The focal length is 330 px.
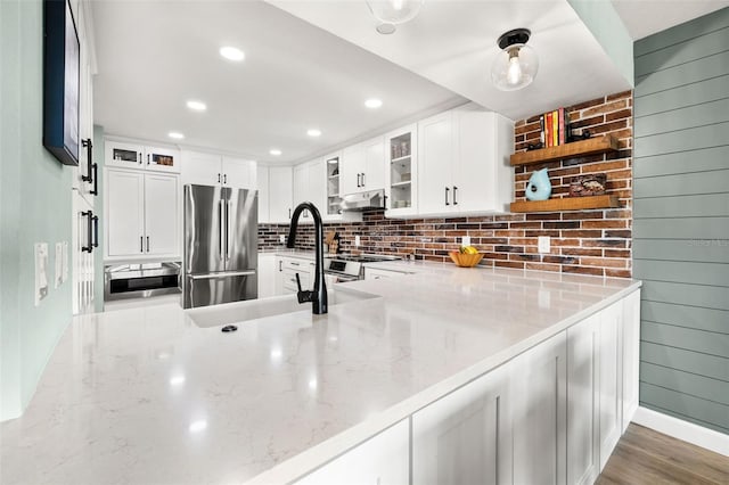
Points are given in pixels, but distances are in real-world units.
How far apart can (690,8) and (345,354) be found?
8.34 ft

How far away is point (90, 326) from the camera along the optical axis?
3.47ft

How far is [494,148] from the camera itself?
2518 mm

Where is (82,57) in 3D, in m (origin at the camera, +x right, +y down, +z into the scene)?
(-1.20, -0.79, 1.40)

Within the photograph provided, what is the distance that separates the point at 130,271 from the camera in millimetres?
3551

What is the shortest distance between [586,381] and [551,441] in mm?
381

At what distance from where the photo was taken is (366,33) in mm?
1498

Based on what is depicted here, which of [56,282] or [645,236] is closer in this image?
[56,282]

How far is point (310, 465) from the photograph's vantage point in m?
0.46

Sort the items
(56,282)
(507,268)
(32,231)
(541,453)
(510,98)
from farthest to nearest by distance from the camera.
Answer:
(507,268)
(510,98)
(541,453)
(56,282)
(32,231)

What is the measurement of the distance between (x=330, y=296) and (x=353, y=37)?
1.27 meters

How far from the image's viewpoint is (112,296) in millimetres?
3400

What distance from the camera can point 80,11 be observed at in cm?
140

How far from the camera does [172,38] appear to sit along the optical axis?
1883 mm

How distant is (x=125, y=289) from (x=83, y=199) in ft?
8.13

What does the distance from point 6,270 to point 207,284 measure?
3.69 meters

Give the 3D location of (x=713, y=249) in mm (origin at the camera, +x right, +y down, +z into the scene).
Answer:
(1920, 41, 1808)

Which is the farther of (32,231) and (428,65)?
(428,65)

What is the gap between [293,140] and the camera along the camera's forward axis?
3951 mm

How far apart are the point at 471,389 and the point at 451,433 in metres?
0.11

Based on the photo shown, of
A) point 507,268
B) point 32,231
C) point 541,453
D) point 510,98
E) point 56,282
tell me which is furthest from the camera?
point 507,268

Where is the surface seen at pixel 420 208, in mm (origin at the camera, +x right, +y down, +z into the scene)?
(531, -316, 3096)

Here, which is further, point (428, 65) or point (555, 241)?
point (555, 241)
